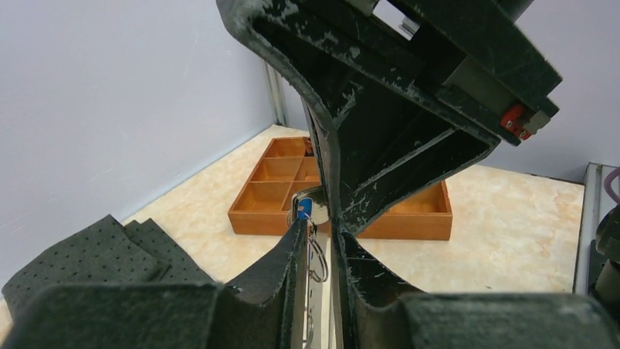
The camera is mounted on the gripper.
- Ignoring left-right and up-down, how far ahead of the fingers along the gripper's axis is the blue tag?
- 1.0 cm
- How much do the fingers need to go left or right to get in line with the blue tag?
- 0.6 cm left
